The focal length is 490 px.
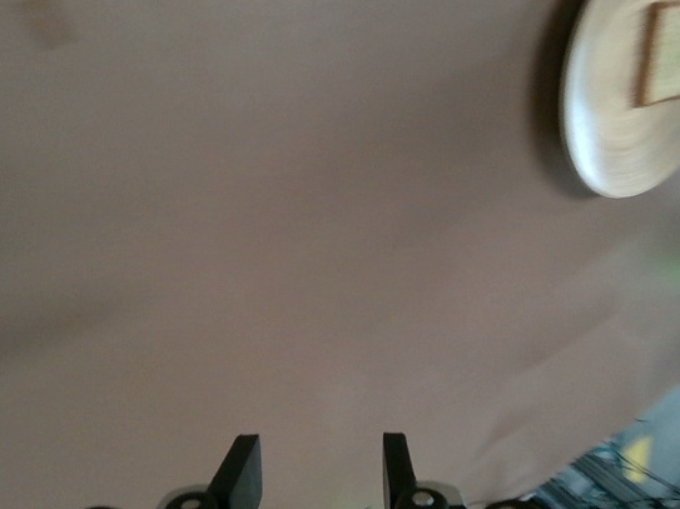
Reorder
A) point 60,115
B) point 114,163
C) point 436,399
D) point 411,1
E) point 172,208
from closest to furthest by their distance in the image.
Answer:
point 60,115 < point 114,163 < point 172,208 < point 411,1 < point 436,399

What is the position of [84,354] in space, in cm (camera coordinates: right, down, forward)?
(-21.5, 8.5, 40.8)

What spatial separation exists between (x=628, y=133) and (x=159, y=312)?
614 mm

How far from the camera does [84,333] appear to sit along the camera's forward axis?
40.4cm

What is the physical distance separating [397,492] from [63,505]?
46.3 cm

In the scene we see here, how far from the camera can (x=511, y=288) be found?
0.629 meters

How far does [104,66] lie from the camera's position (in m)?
0.355

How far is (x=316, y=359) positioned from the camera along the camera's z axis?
0.525 meters

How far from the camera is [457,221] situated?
55.1 centimetres

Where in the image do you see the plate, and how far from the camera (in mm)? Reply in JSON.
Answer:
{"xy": [613, 145], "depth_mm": 628}

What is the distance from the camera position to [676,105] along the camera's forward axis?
65.7 centimetres

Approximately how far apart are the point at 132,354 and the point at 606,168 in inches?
23.90

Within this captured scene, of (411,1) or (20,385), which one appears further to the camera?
(411,1)

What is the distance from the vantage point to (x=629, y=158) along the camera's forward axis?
65.0 cm

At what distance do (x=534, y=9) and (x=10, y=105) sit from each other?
481 mm

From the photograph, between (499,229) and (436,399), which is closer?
(499,229)

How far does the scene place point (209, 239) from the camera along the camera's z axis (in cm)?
42.9

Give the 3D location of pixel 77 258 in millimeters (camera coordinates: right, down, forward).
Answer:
(-206, 3, 384)
